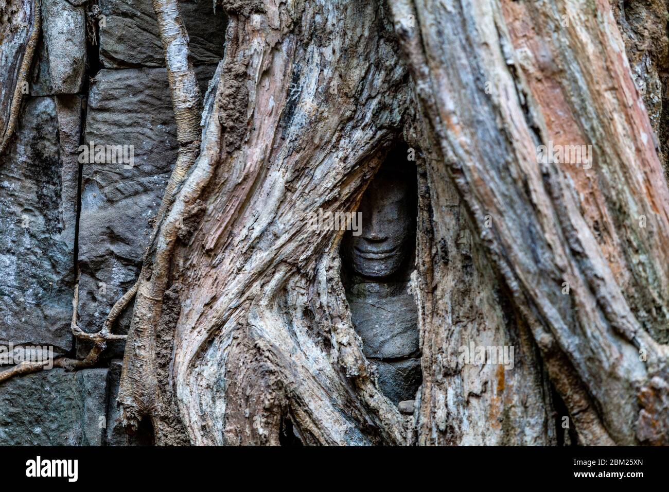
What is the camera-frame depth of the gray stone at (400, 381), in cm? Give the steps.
Edges: (376, 378), (422, 378)
True size parallel to the image plane ≈ 19.0 cm
Size in pixels = 422 − 376 = 46 px
Focal length ≈ 580 px
Distance = focal length × true size / size in pixels = 580 × 19.0 / 46 = 239.6 cm
